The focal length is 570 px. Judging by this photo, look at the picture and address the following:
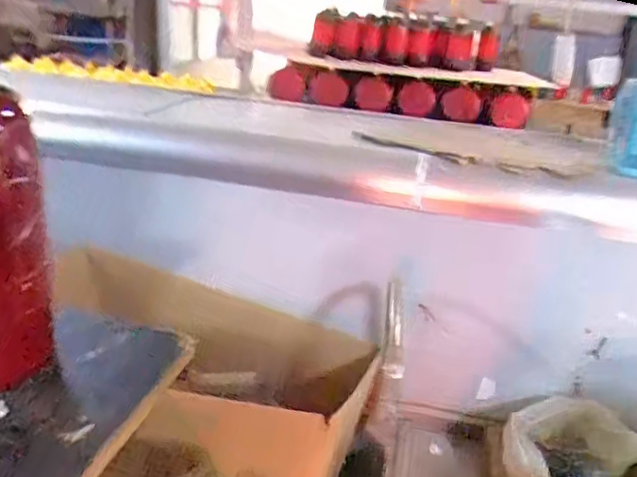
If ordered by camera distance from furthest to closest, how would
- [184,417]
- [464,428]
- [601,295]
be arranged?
[464,428] > [601,295] > [184,417]

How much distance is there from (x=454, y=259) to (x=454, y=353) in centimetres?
16.7

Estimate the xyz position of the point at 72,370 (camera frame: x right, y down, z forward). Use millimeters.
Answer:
(-153, 82, 356)

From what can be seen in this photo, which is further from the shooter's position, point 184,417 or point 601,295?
point 601,295

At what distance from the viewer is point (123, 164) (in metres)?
0.986

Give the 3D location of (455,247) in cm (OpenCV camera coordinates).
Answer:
(21.4, 1.4, 88.2)

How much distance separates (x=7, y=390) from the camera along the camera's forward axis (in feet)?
1.066

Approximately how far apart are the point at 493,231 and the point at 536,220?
0.064 meters

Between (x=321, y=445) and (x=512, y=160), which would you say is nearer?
(x=321, y=445)

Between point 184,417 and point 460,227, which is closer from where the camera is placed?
point 184,417

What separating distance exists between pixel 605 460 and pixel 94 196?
0.967m

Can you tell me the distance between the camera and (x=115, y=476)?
68.0cm

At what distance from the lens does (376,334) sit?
0.944 meters

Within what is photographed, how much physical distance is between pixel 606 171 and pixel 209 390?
714 millimetres

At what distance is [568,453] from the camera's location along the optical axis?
0.867 meters

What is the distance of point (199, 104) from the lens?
1340mm

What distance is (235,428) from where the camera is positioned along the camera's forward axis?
2.228 feet

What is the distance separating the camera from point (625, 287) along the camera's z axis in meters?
0.845

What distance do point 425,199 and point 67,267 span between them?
612 mm

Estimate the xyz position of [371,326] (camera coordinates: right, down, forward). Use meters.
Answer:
(0.088, 0.147, 0.942)

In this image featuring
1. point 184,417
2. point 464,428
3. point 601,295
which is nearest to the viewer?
point 184,417

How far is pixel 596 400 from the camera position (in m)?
0.884

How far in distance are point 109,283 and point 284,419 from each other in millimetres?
467
